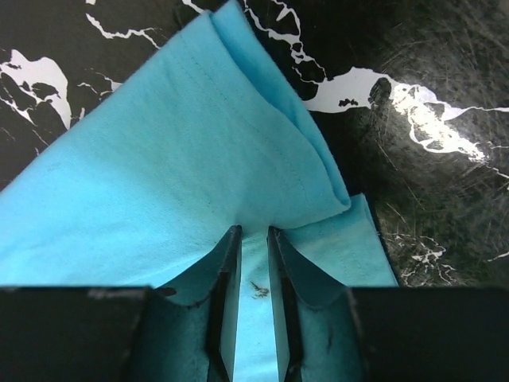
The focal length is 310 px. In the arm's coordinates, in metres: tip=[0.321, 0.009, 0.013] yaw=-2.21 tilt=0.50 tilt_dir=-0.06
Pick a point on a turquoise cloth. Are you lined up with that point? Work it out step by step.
Turquoise cloth: pixel (205, 145)
Spot straight below the gripper: (255, 233)
Gap right in the image ≈ -0.021 m
Gap up in the image ≈ 0.043 m
Image right, in the arm's axes = (cos(yaw), sin(yaw)) = (cos(-2.21), sin(-2.21)) = (-0.597, -0.803)
Image up, in the arm's axes = (-sin(yaw), cos(yaw)) = (0.803, -0.597)
Move = gap right × image right + gap up × image up = -0.021 × (-0.597, -0.803) + 0.043 × (0.803, -0.597) = (0.047, -0.009) m
Goal = tip + move = (0.321, 0.009) + (0.047, -0.009) = (0.368, 0.000) m
Distance to move = √(0.047² + (-0.009)²) = 0.048 m
Lined up (within 0.02 m)? 0.048 ≥ 0.02, so no
